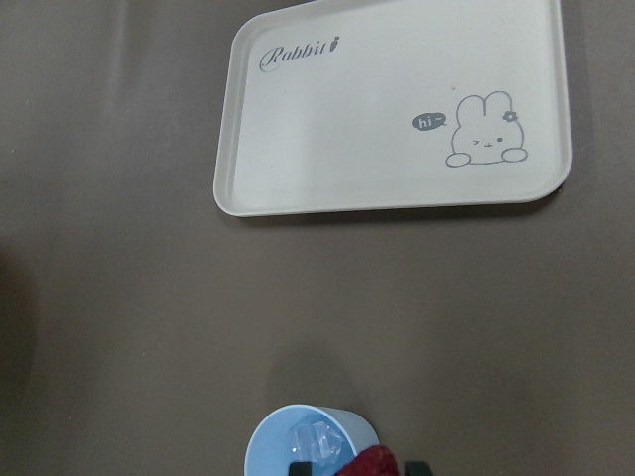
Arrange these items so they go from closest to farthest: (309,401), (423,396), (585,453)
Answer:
(585,453) < (423,396) < (309,401)

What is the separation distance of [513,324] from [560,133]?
0.147m

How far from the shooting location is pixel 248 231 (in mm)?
429

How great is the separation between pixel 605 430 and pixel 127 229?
45.3 centimetres

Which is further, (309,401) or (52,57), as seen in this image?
(52,57)

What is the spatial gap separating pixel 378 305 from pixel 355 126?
0.163m

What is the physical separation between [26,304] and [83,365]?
4.78 inches

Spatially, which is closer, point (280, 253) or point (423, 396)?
point (423, 396)

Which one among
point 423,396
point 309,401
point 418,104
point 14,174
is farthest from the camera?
point 14,174

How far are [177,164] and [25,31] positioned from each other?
0.403m

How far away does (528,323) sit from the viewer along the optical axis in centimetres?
32.1

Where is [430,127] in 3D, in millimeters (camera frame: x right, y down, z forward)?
(94, -92, 385)

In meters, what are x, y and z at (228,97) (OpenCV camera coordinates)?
(-0.092, -0.142, 0.469)

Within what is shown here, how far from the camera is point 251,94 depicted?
1.540 feet

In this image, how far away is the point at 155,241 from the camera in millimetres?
470

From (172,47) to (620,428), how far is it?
1.827ft

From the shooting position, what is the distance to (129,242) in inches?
18.99

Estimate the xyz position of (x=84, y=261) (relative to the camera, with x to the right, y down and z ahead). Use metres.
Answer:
(-0.256, 0.027, 0.501)

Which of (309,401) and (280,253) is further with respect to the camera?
(280,253)

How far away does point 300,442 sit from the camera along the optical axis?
1.068ft

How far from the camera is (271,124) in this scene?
450 mm

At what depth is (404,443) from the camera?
331mm

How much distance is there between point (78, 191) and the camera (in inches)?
21.02
